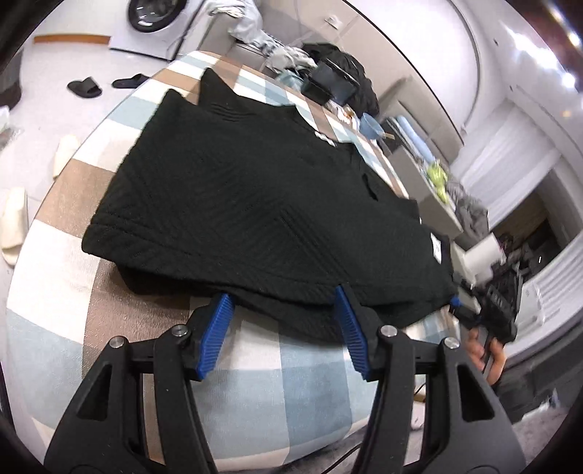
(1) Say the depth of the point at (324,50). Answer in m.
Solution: 1.390
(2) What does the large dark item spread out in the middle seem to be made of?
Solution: It seems to be made of soft black fabric.
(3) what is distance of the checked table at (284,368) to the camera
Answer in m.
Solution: 0.135
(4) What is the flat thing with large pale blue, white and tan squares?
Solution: It is a checked cover spread over a table.
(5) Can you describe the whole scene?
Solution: A piece of dark clothing is laid out on a table with a checked cover, and black gripper fingers with blue parts reach in from the bottom. Other items are gathered at the far end of the table, and a pale floor with a few things on it shows at the left. Another robotic gripper can be seen at the right edge.
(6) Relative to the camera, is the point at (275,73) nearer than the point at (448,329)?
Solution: No
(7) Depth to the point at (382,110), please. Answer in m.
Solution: 2.423
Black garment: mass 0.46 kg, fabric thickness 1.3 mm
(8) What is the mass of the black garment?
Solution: The mass of the black garment is 0.46 kg.
